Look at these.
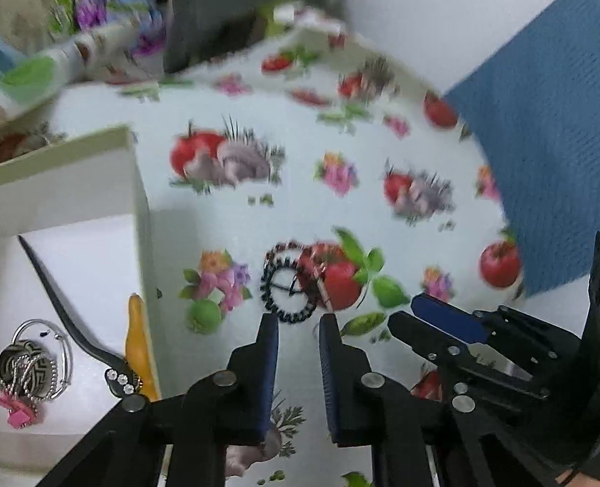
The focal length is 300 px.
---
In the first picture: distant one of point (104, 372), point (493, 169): point (493, 169)
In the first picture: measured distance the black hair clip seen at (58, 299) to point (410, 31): 0.765 meters
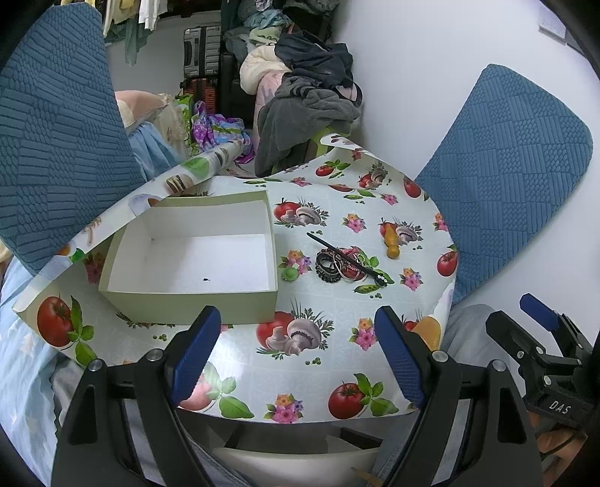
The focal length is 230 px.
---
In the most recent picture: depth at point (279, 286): 0.376 meters
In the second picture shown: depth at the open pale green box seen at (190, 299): 0.243 meters
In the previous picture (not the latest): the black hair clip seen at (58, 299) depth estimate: 0.175 meters
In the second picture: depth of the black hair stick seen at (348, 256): 0.410 meters
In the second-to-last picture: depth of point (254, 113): 0.313 meters
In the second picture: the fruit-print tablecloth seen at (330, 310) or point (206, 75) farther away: point (206, 75)
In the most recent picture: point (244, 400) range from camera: 0.268 meters
